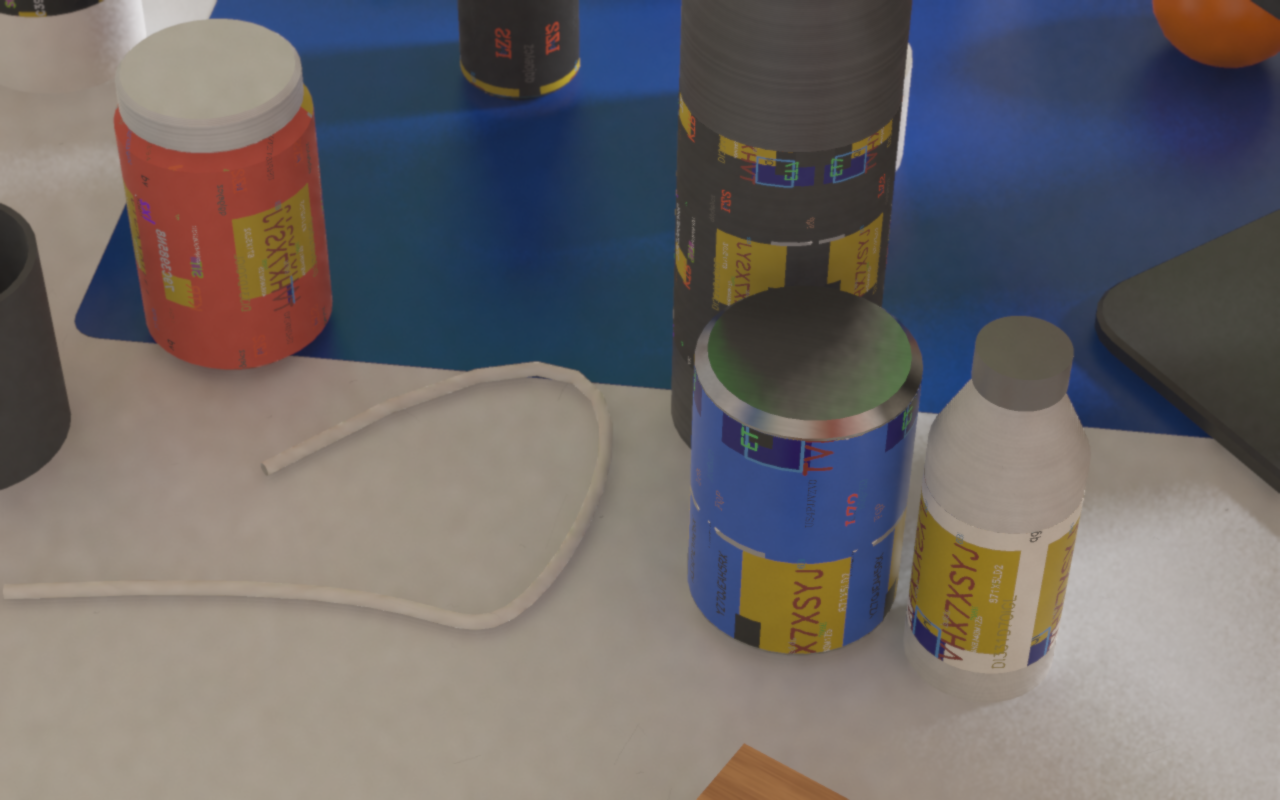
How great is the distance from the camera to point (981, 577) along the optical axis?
0.785 metres

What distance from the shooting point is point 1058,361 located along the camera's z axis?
746mm

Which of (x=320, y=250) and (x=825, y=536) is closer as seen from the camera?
(x=825, y=536)

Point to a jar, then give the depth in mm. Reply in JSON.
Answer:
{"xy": [223, 193], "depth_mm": 879}

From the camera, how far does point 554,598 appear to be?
0.858 m

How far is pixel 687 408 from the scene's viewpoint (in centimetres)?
90.3

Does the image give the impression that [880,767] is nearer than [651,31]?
Yes

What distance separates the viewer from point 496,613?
33.25 inches

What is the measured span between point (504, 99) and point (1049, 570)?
39.4cm

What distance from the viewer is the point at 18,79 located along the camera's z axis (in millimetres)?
1074

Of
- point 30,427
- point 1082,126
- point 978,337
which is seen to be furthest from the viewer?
point 1082,126

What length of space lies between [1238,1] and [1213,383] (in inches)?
8.38

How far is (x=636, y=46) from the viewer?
1.107 metres

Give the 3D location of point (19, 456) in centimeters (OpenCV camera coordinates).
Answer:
(-22.6, 2.1, 89.1)

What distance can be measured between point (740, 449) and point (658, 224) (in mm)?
251

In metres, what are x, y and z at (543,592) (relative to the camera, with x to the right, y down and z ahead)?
(-0.034, 0.067, 0.857)

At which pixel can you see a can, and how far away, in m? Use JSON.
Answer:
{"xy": [800, 467], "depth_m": 0.774}

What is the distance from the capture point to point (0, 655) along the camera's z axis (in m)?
0.836

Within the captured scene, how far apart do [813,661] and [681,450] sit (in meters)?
0.113
